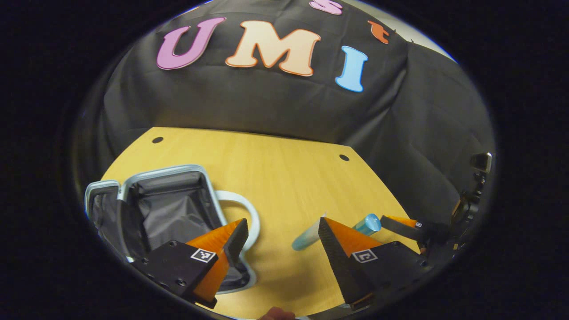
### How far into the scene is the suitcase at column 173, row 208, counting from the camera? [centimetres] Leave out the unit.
22.7

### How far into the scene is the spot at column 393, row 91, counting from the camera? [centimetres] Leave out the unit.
53.0

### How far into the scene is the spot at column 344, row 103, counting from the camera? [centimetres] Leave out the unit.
56.7

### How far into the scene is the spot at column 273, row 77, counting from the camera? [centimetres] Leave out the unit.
45.7

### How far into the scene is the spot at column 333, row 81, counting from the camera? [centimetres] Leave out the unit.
48.9

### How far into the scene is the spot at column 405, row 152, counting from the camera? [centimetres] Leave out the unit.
56.7

